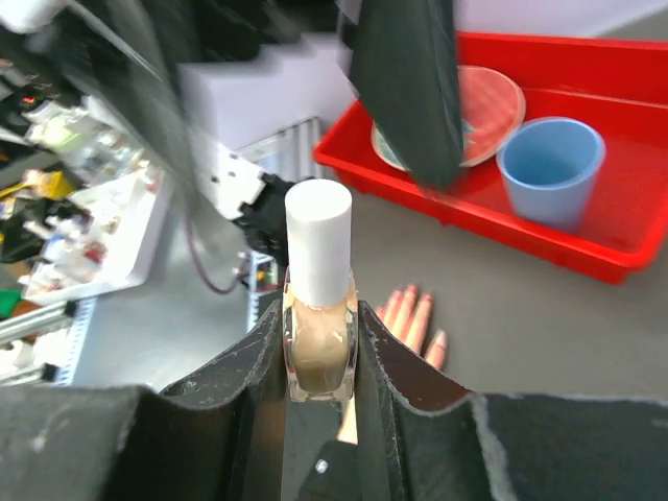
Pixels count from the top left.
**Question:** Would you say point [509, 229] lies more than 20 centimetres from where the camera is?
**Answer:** yes

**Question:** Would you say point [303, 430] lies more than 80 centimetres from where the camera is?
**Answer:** no

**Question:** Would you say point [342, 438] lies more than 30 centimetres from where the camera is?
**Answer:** yes

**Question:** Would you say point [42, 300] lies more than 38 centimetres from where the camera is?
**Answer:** yes

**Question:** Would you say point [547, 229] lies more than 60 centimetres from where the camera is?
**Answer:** no

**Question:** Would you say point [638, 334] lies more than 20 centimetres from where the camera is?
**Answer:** yes

